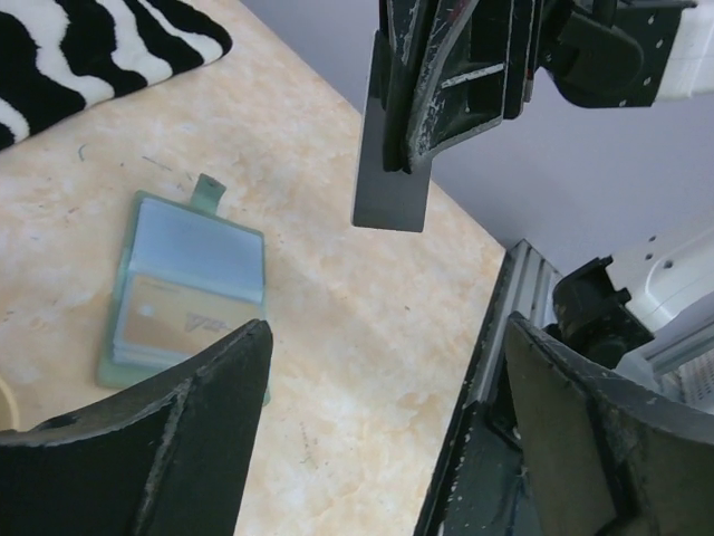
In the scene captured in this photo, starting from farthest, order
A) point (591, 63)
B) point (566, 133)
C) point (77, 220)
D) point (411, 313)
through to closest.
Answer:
point (566, 133) → point (411, 313) → point (77, 220) → point (591, 63)

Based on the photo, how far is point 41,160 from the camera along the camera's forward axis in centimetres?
34.5

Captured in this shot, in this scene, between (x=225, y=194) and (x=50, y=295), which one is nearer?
(x=50, y=295)

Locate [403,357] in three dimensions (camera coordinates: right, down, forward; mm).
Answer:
(43, 81, 435)

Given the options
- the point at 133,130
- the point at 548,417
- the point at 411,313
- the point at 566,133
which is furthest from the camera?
the point at 566,133

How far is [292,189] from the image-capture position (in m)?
0.50

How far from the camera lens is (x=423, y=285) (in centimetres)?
52.8

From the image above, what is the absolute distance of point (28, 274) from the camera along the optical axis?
0.29 metres

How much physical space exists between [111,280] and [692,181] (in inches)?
28.24

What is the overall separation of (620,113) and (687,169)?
0.12 m

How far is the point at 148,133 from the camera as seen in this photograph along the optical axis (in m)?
0.42

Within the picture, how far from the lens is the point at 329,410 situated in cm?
35.4

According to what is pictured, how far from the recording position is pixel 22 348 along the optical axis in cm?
26.5

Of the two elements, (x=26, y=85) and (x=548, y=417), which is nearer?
(x=548, y=417)

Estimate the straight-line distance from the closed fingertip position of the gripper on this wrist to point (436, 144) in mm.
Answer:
76

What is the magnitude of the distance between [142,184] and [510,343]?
0.34m

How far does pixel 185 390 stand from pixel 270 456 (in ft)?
0.78

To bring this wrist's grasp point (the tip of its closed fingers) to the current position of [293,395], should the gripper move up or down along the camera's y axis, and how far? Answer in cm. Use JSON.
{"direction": "down", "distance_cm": 7.1}

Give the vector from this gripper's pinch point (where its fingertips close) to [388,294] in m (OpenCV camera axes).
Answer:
(0.023, 0.007, 0.331)

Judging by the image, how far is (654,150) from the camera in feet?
2.11

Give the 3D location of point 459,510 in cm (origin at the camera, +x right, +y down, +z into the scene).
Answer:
(7.8, 18.5, 36.1)

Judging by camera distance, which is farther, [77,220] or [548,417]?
[77,220]

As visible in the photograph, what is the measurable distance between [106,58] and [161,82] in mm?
58

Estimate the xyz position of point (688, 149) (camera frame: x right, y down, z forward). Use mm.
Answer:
(454, -162, 626)

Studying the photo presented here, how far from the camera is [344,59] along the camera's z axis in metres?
0.76

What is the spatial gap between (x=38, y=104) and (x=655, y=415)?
412 mm

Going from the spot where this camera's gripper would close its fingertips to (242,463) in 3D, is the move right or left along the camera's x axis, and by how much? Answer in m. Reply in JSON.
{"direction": "left", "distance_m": 0.037}
